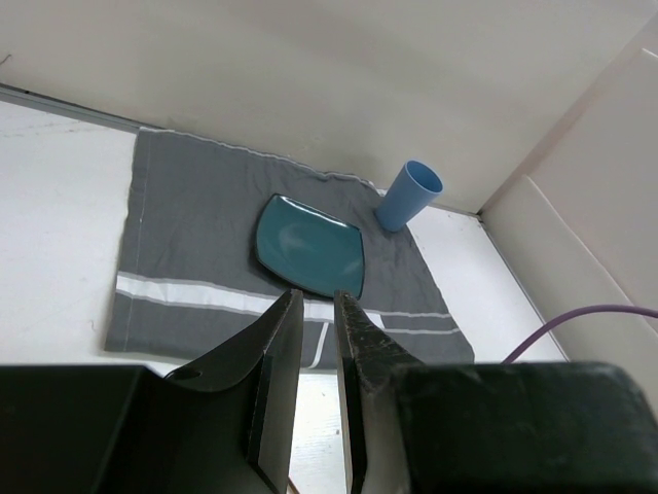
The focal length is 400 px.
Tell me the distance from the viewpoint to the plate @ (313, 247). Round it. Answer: 64cm
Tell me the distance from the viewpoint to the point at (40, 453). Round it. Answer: 3cm
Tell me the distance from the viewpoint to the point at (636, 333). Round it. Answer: 75cm
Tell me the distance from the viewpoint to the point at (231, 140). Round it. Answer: 74cm
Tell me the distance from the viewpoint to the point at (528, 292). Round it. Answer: 95cm
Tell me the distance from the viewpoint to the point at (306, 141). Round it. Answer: 78cm
